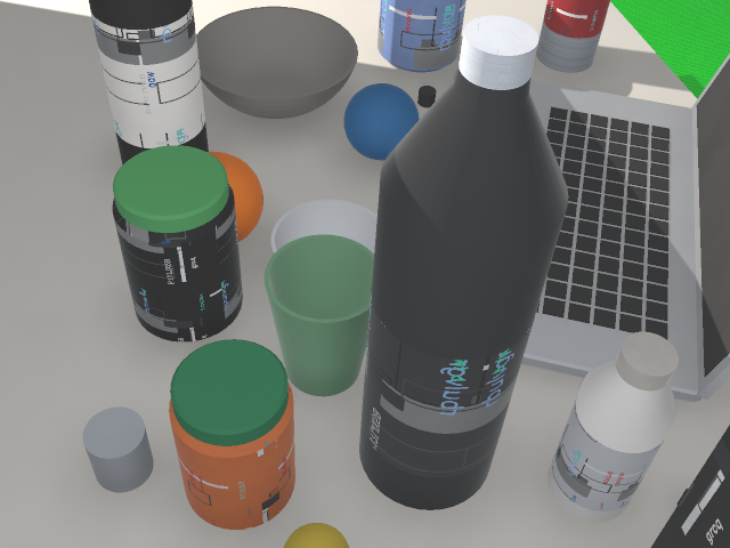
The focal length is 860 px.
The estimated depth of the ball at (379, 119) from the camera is 28.5 inches.
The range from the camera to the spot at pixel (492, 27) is 13.7 inches.
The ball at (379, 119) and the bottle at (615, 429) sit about 14.0 inches from each other.
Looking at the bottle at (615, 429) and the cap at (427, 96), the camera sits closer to the bottle.
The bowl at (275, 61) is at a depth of 33.8 inches.
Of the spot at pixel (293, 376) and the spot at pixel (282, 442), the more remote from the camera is the spot at pixel (293, 376).
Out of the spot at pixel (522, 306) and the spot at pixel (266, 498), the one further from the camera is the spot at pixel (266, 498).
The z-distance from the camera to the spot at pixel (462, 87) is 13.9 inches.
